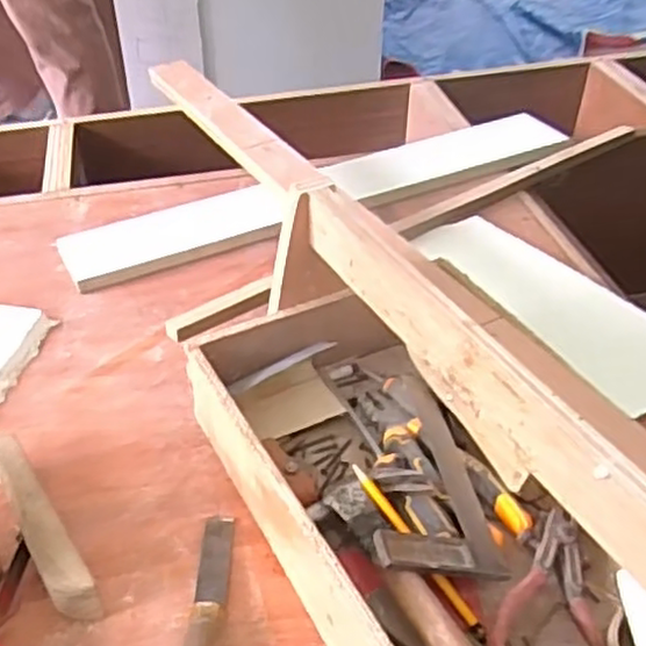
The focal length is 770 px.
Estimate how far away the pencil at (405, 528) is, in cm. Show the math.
Edge pixels: (352, 464), (484, 637)
Physical span parallel to the image plane ≈ 16.0 cm
Span in pixels = √((484 − 352)² + (637 − 464)²) = 218 px
Distance from the camera = focal length × physical span ÷ span in pixels = 770 × 16.0 ÷ 218 = 56.5 cm
